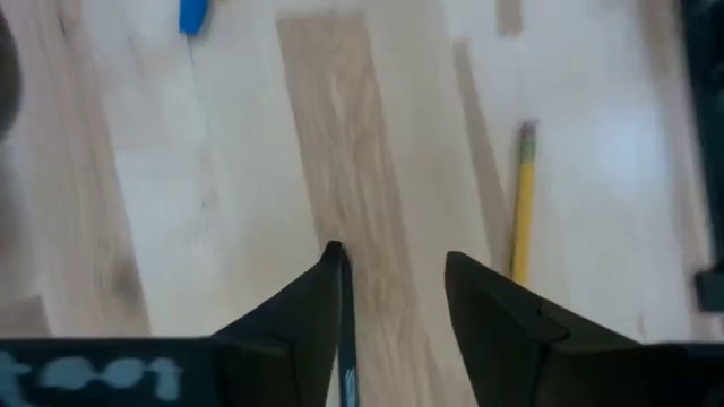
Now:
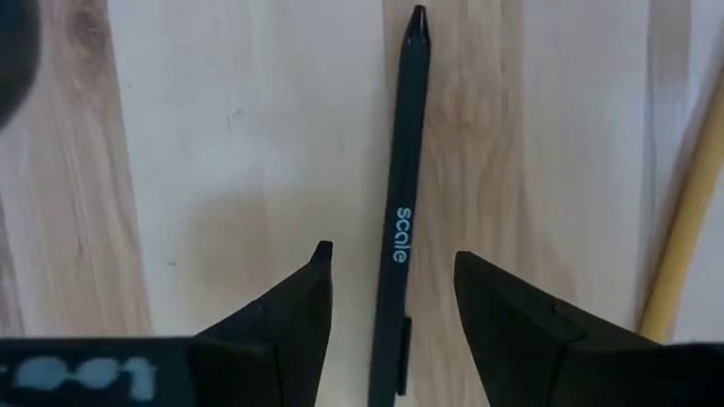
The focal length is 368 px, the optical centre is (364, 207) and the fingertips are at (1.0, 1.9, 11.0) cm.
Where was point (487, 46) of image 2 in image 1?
[388, 259]
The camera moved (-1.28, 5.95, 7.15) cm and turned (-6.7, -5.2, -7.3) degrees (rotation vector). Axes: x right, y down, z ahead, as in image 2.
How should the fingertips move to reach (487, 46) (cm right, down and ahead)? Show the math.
In image 1: (388, 259)
Lens distortion: small
Corrected for the turn = (388, 259) rotated by (6.7, 5.2, 7.3) degrees = (417, 221)
Shift in y = 221 - 46 = 175 px
Pixels from centre = 221 - 207 = 14 px
Depth = (focal length × move down - pixels from centre × move ahead) / shift = (368 × 5.95 - 14 × 7.15) / 175 = (2189.6 - 100.1) / 175 = 2089.5 / 175 = 11.9 cm
Right of the camera = (x - centre x) × depth / focal length = (487 - 364) × 11.9 / 368 = 4.0 cm
Down from the camera = (y - centre y) × depth / focal length = (46 - 207) × 11.9 / 368 = -5.2 cm
Offset = (right, down, depth) - fingertips = (4.0, -5.2, 11.9) - (1.0, 1.9, 11.0) = (3.0, -7.1, 0.9) cm
Between the fingers? no
